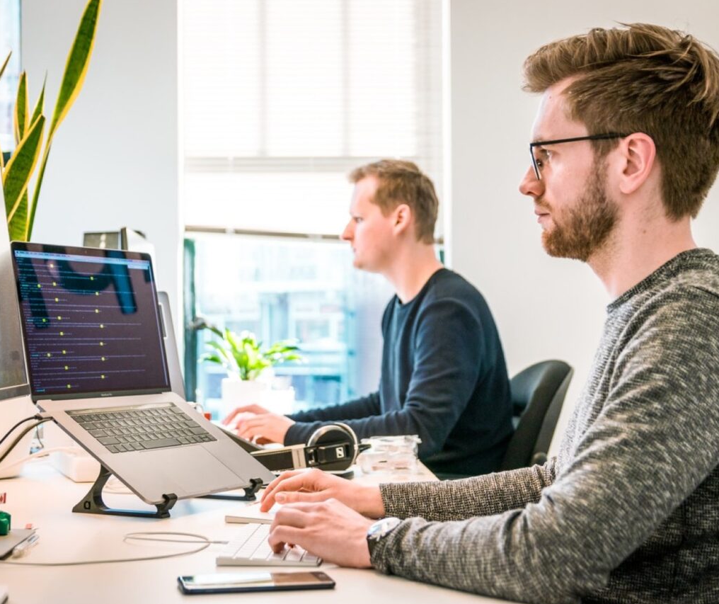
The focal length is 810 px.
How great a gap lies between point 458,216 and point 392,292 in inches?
17.6

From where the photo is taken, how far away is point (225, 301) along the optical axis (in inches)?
139

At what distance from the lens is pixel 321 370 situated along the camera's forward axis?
351cm

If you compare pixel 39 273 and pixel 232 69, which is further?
pixel 232 69

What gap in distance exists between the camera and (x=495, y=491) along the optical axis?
121 centimetres

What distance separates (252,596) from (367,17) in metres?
3.00

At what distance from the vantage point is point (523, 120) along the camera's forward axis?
334 cm

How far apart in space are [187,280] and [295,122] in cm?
82

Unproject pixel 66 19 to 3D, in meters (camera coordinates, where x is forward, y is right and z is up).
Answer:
(3.42, -1.24, 1.20)

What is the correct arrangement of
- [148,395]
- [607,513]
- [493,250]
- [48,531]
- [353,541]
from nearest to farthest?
[607,513]
[353,541]
[48,531]
[148,395]
[493,250]

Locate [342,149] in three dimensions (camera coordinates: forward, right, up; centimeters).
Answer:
(344, -7, 65)

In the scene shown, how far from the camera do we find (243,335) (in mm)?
3342

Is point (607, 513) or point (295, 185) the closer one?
point (607, 513)

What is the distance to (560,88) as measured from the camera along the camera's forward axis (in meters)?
1.20

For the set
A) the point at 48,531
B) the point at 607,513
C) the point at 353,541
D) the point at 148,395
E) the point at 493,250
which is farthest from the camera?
the point at 493,250

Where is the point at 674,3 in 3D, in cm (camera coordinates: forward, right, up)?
(334, 131, 123)

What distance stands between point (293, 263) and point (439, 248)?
643 mm

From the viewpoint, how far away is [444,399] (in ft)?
6.91

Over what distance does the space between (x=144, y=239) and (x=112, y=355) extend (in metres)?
0.92

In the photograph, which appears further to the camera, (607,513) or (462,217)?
(462,217)

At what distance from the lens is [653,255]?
3.55 feet

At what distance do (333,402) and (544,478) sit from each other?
2306 mm

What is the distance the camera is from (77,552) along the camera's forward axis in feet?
3.46
